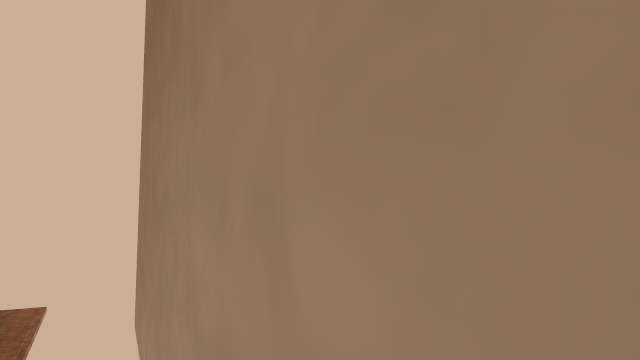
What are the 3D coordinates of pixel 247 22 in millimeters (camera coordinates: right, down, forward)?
(-138, -300, 844)

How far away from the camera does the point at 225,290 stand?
93.3cm

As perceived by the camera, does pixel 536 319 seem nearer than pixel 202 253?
Yes

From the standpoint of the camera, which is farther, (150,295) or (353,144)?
(150,295)

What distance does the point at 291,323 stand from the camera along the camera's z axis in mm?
598

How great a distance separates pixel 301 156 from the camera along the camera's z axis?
0.585 meters

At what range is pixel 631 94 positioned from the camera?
0.215 meters

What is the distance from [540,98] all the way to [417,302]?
0.183 m

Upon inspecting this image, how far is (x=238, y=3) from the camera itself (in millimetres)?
910

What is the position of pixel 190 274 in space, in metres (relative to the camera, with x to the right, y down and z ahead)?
(-0.388, 0.283, 1.327)

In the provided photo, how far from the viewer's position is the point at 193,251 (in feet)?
4.243

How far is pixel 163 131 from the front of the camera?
84.18 inches

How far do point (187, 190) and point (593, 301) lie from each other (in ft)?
4.352

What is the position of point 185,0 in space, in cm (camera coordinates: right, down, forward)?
(-48.7, -64.9, 160.3)

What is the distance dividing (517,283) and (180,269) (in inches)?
54.92

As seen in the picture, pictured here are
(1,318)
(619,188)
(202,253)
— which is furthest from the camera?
(1,318)

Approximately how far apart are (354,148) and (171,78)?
1655mm

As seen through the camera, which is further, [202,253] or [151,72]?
[151,72]

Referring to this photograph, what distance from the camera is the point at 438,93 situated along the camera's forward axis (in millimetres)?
343

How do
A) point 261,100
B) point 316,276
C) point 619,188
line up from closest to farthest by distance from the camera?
point 619,188
point 316,276
point 261,100

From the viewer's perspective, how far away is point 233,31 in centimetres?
94.1

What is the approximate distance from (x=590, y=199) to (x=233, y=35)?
2.758 feet

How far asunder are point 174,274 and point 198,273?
48.2cm
